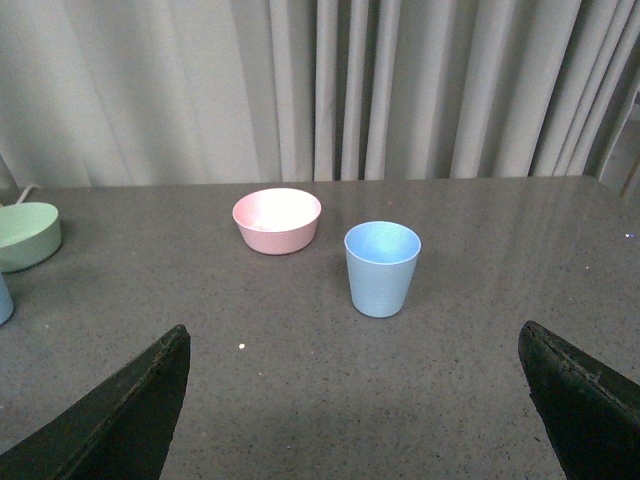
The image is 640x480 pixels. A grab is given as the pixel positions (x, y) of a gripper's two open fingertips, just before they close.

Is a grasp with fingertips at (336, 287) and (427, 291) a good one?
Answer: No

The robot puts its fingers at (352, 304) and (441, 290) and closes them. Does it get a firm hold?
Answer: No

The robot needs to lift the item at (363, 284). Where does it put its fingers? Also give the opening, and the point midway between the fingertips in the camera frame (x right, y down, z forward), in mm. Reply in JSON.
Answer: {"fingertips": [[338, 260], [423, 268]], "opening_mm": 90, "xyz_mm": [64, 21, 422]}

